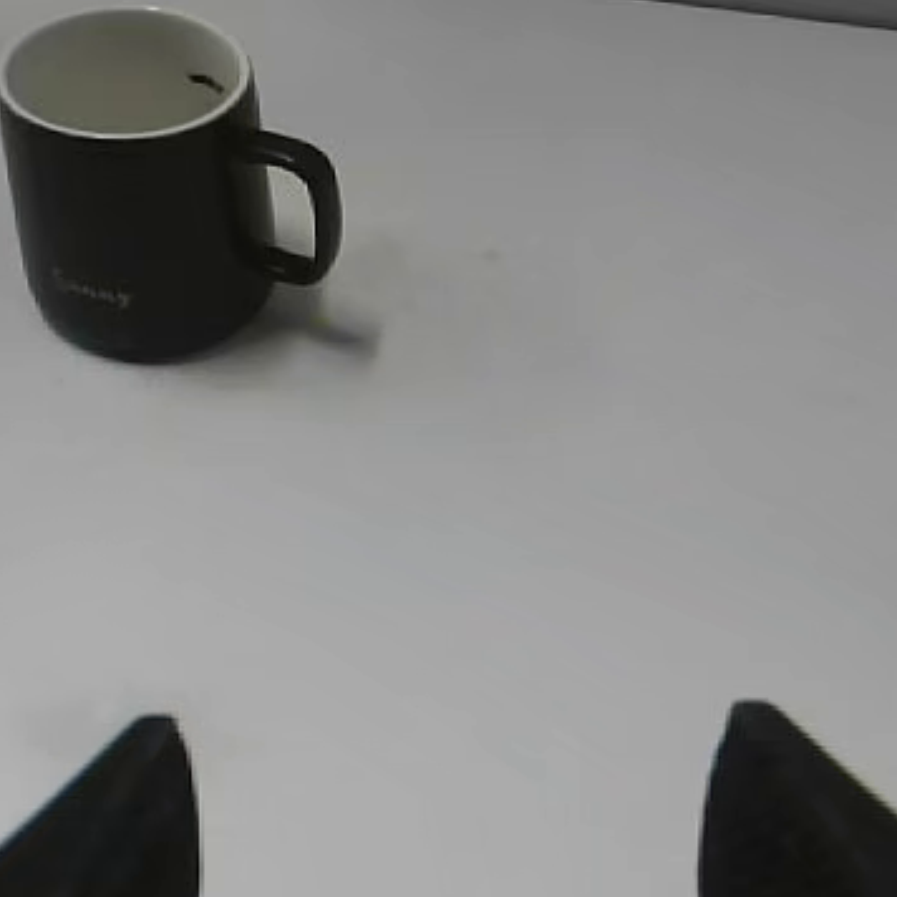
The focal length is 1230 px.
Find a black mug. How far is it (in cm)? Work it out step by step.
Pixel: (139, 147)
Edges: (16, 203), (322, 153)
Size in the image = sqrt((322 - 16)**2 + (203 - 153)**2) = 310 px
True size ~ 10.1 cm
Depth = focal length * true size / size in the image = 1230 * 10.1 / 310 = 40.1 cm
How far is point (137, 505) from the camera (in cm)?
39.6
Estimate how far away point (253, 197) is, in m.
0.419
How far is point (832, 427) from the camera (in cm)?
44.2
